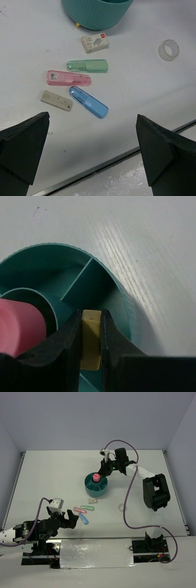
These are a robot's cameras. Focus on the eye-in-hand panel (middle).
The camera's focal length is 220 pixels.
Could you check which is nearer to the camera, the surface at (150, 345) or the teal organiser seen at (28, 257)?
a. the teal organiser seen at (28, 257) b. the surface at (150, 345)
a
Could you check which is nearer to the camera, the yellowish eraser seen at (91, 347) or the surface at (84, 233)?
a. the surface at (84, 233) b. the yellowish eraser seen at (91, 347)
b
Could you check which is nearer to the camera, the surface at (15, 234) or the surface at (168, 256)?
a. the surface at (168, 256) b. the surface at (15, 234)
a
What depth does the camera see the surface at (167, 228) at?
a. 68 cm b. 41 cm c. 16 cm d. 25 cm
d
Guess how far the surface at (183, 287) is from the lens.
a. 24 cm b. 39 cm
a
